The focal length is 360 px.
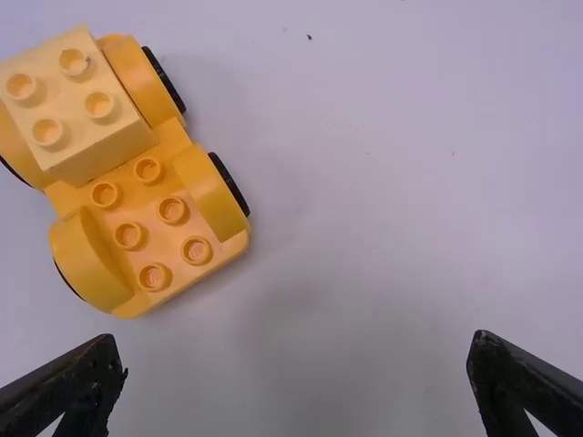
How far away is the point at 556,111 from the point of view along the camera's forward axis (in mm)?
157

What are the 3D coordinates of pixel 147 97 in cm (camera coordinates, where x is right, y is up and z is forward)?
(-4.8, 4.1, 11.8)

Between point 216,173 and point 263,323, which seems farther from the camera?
point 263,323

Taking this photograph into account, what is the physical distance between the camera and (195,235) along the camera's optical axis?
117mm

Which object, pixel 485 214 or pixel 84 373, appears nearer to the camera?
pixel 84 373

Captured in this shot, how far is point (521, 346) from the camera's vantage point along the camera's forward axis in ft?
0.45

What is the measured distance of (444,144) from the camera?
15.1cm

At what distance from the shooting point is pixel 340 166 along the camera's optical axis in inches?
5.76

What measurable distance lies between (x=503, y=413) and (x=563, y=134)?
0.13 meters

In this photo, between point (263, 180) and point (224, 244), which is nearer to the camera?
point (224, 244)

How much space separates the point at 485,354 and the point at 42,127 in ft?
0.44

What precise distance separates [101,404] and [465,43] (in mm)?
192

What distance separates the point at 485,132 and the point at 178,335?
151mm

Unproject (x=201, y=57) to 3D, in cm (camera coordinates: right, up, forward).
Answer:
(-3.9, 7.0, 15.2)

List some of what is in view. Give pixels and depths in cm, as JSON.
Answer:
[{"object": "pale yellow block", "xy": [78, 106], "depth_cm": 10.5}]

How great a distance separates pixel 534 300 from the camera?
0.14 m

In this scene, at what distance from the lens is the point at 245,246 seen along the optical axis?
0.399 feet

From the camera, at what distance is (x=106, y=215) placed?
117mm
